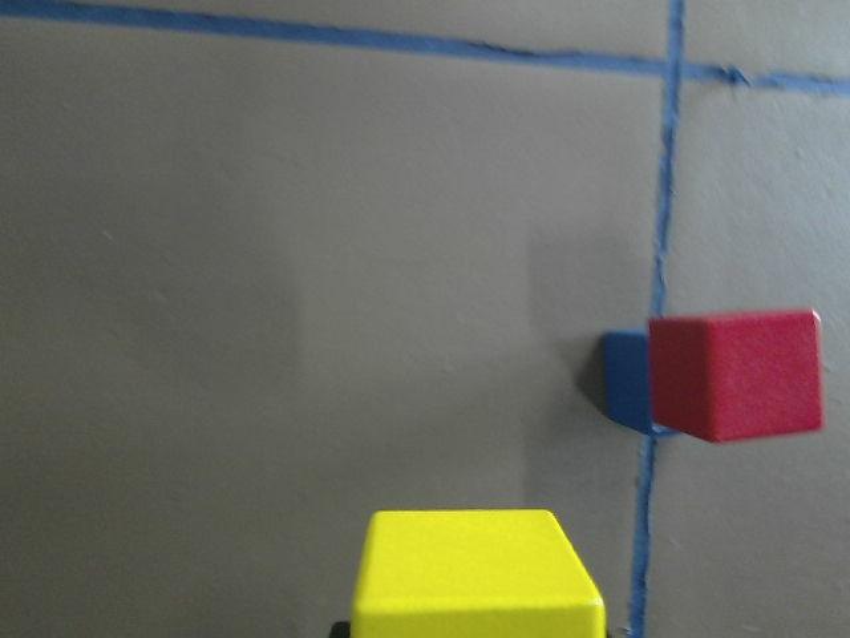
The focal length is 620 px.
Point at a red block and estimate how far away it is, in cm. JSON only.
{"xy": [733, 378], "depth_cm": 25.4}
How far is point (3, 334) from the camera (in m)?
0.28
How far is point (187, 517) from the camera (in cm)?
30.0
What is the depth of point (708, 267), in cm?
34.3
